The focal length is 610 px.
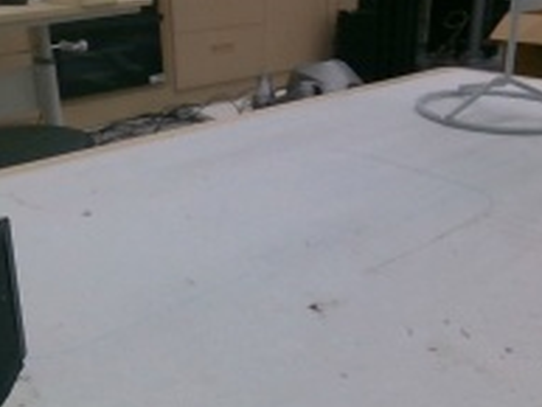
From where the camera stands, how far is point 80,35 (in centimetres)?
260.3

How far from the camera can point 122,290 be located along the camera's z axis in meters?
0.266

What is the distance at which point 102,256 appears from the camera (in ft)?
0.968

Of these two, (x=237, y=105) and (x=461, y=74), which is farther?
(x=237, y=105)

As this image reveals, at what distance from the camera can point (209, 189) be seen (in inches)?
14.83

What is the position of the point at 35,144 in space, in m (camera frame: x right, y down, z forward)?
(-0.471, -0.118, 1.201)

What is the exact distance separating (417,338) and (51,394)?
0.134m

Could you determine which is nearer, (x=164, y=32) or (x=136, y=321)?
(x=136, y=321)

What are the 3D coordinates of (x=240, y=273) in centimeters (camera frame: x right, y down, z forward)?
(-1.4, 3.2, 27.9)

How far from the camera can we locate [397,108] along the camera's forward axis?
0.553 meters

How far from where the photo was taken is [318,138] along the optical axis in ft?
1.533

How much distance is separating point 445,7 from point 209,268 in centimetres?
361.6

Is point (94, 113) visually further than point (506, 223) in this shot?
Yes

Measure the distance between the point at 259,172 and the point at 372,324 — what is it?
0.179 meters

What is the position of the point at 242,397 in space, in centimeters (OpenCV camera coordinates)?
(-1.0, 6.5, 20.3)

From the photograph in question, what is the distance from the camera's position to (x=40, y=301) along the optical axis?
0.846ft

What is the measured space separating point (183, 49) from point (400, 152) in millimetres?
2621

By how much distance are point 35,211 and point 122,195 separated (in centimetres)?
5.1

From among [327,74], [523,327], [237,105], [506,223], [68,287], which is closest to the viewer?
[523,327]

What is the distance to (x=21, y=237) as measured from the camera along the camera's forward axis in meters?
0.315

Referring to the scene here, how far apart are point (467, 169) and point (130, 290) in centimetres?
24.4

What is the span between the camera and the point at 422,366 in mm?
218

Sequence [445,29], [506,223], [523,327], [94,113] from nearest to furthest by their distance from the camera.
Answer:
[523,327], [506,223], [94,113], [445,29]
